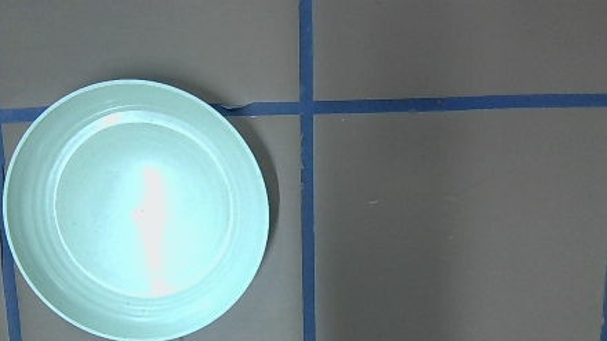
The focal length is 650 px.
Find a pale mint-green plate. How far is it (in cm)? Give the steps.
Location: (135, 210)
Endpoints: (40, 116), (229, 306)
Size in pixels = √((229 − 40)² + (306 − 116)²) = 268 px
True size ≈ 19.6 cm
Distance from the camera = focal length × true size / size in pixels = 650 × 19.6 / 268 = 47.5 cm
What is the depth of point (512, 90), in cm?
48.0
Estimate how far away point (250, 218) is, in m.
0.49
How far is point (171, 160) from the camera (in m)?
0.49
